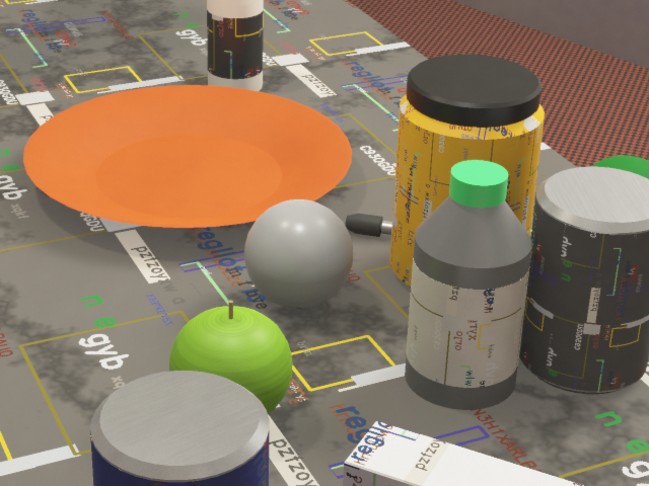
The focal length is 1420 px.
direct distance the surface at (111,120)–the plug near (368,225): 24 cm
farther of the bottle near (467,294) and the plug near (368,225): the plug
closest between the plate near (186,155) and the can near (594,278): the can
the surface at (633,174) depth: 80 cm
